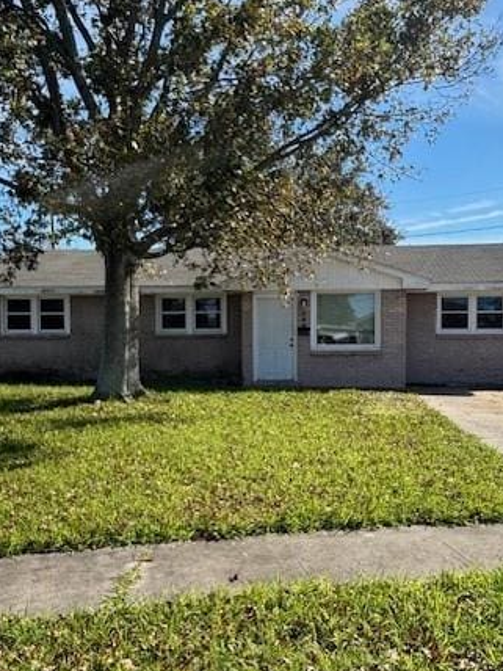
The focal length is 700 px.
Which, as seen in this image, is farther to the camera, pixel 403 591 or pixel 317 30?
pixel 317 30

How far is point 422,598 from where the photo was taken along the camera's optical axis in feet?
14.4

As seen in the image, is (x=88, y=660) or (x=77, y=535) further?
(x=77, y=535)

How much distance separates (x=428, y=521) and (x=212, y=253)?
8620 mm

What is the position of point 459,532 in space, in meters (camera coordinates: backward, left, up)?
(-5.86, -1.77, -1.67)

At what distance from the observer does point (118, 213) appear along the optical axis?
11.0m

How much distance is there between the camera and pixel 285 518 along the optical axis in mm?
6134

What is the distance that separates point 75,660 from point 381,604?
186 centimetres

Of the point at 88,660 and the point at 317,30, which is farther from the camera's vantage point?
the point at 317,30

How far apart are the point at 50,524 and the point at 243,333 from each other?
39.5ft

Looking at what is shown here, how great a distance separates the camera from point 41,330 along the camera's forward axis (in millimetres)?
19807

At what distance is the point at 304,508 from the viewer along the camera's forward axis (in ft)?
20.9

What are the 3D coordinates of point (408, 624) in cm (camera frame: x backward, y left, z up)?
(-403, -92, -169)

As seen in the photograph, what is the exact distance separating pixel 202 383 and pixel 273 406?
16.5ft

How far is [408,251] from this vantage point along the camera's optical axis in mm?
21289

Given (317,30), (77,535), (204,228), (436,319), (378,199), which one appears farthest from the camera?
(436,319)

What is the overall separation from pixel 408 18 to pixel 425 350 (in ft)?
29.8

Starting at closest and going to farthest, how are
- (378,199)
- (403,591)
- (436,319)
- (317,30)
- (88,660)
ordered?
(88,660) < (403,591) < (317,30) < (378,199) < (436,319)

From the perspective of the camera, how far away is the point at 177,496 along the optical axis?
6.87 m

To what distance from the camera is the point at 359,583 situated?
4690 mm

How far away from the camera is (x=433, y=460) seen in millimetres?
8496

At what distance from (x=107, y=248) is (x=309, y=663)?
10.5 meters

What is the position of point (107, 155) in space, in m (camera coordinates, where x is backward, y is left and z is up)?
(-9.74, 1.97, 2.44)
